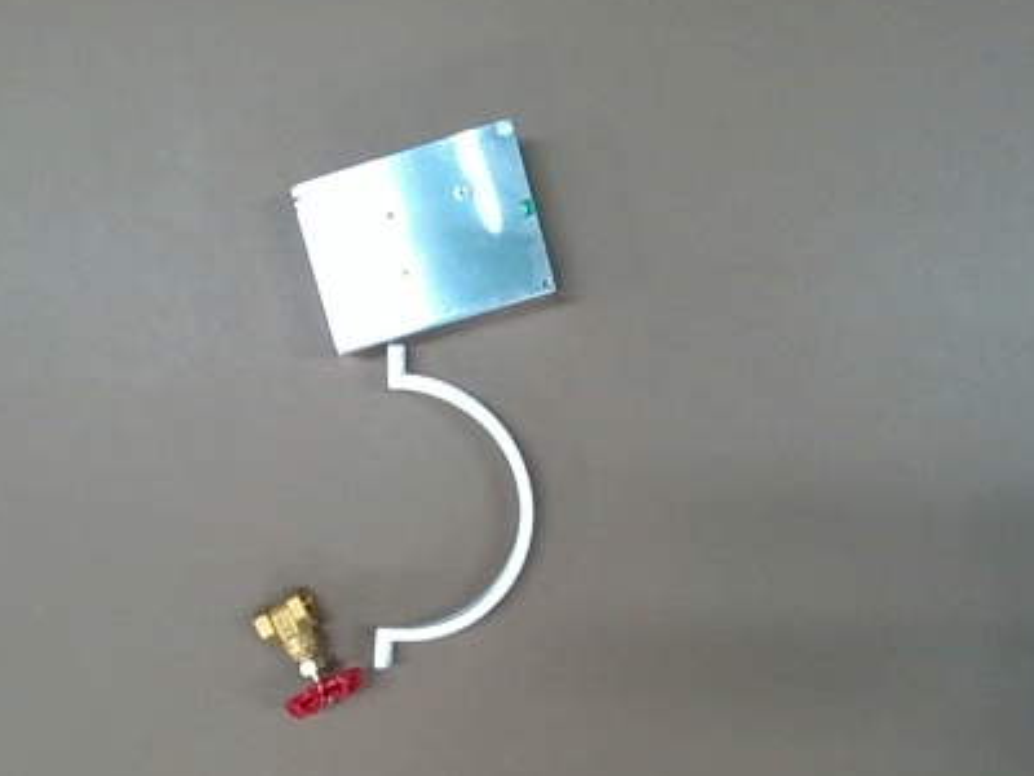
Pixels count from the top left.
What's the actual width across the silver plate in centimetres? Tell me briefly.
Probably around 13.0 centimetres.

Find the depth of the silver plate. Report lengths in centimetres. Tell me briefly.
56.8 centimetres.

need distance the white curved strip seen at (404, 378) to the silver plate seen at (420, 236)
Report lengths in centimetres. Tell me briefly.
Around 8.3 centimetres.

